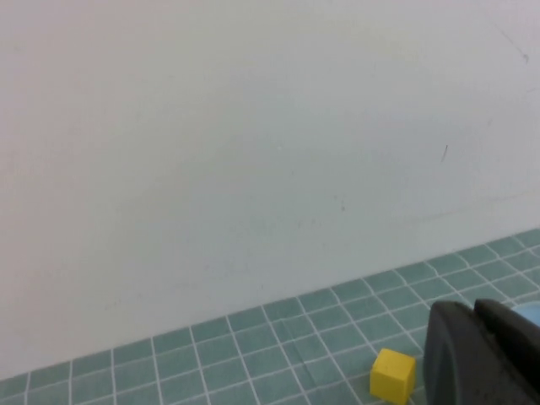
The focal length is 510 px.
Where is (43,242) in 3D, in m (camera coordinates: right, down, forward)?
(-0.260, 0.038, 0.588)

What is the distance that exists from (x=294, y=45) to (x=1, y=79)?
0.30 m

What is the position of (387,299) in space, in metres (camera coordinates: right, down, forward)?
(0.159, 0.125, 0.707)

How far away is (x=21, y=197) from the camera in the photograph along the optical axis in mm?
556

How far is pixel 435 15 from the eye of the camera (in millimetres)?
617

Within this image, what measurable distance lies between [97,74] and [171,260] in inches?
9.63

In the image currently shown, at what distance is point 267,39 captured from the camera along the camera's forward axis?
0.56 m

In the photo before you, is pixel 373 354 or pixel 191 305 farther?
pixel 191 305

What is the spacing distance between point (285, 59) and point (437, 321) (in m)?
0.51

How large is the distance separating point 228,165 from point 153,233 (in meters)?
0.12

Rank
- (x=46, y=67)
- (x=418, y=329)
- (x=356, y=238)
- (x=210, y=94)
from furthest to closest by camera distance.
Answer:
(x=356, y=238) → (x=418, y=329) → (x=210, y=94) → (x=46, y=67)

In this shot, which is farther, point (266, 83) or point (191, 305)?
point (191, 305)

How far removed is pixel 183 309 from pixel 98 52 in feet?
1.13

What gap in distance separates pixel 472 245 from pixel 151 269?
493 mm

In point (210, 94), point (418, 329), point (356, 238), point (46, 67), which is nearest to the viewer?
point (46, 67)

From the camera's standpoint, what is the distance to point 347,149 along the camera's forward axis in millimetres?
664

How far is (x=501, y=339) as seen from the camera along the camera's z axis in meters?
0.10

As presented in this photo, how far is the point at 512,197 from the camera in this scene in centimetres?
79.5

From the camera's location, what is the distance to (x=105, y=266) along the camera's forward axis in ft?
2.06

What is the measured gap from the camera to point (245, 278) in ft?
2.31

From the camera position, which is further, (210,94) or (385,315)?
(385,315)

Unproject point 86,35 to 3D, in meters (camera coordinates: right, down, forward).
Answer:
(-0.180, -0.169, 0.502)

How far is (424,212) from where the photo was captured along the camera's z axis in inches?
29.67
